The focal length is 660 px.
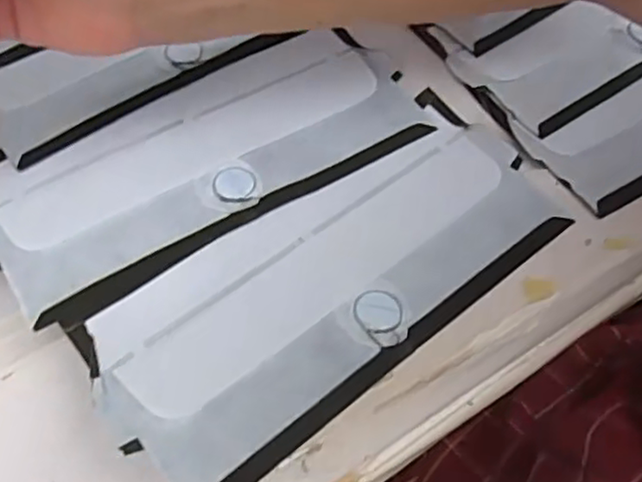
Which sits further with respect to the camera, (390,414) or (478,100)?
(478,100)

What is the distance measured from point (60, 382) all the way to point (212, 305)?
8.2cm

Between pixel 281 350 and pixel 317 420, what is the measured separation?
0.114 ft

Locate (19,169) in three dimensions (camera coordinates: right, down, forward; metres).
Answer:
(-0.155, -0.037, 0.328)

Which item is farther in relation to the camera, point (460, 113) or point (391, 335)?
point (460, 113)

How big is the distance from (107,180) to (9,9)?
0.294ft

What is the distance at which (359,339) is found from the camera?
29.8 cm

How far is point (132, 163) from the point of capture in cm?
33.4

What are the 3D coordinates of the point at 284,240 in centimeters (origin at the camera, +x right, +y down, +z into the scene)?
(-1.8, 0.0, 32.2)

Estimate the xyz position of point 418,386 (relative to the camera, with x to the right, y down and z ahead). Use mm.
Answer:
(43, 64, 293)

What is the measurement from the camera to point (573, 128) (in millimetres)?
379

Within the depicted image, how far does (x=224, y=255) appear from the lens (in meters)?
0.313

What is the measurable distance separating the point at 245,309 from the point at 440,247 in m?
0.103

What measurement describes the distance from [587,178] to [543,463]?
0.493ft

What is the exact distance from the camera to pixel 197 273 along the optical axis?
0.306m

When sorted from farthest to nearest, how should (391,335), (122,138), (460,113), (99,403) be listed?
(460,113) > (122,138) > (391,335) > (99,403)

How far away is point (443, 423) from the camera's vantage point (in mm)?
313

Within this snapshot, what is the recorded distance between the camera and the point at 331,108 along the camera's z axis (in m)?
0.370

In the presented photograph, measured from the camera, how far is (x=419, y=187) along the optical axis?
1.152 ft

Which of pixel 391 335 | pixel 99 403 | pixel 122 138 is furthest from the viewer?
pixel 122 138

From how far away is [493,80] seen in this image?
1.280 ft

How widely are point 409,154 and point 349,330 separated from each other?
4.37 inches

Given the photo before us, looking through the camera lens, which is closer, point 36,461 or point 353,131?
point 36,461
